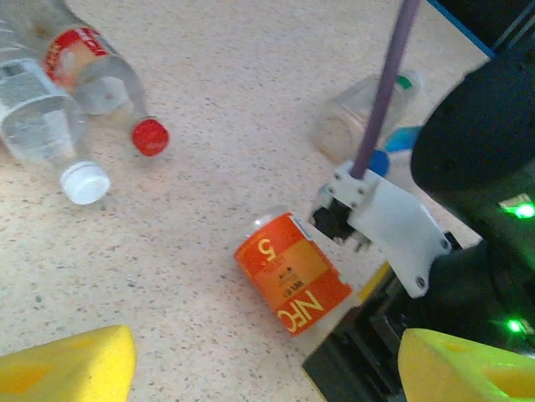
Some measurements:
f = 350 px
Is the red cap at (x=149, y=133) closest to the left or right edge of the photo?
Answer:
Left
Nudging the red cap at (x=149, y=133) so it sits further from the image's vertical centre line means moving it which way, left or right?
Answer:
Left
